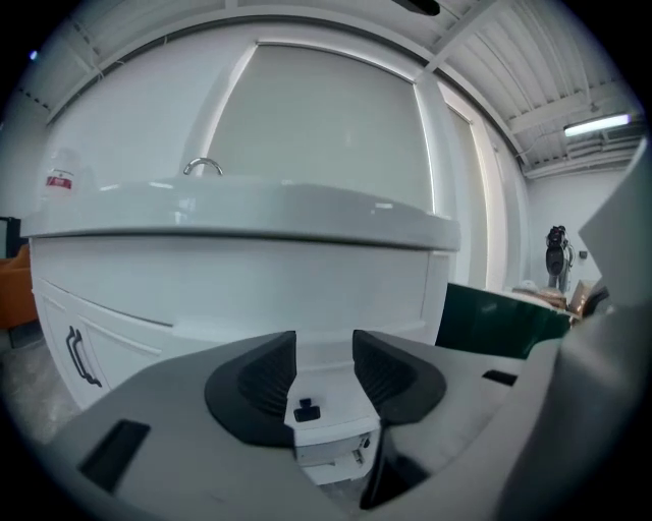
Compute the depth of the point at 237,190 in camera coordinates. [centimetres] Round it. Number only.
11

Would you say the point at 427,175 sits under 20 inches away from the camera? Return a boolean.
false

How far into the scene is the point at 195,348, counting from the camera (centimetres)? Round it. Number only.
12

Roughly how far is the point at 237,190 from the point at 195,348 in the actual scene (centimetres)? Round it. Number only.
17

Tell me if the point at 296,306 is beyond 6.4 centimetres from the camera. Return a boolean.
true

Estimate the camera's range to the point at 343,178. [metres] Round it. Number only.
0.80

